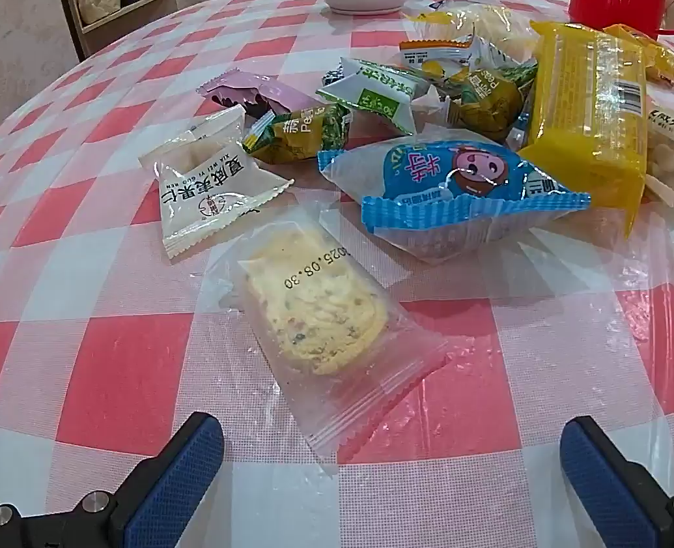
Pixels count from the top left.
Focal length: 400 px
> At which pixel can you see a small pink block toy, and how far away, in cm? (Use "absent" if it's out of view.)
absent
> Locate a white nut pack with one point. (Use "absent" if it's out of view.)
<207, 188>
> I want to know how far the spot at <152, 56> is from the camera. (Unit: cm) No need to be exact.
roughly 41 cm
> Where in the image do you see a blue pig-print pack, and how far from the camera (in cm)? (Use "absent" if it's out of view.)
<451, 185>, 12 cm
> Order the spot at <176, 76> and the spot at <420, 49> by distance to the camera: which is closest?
the spot at <420, 49>
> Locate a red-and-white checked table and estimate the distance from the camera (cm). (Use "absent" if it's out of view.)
<399, 537>, 9 cm
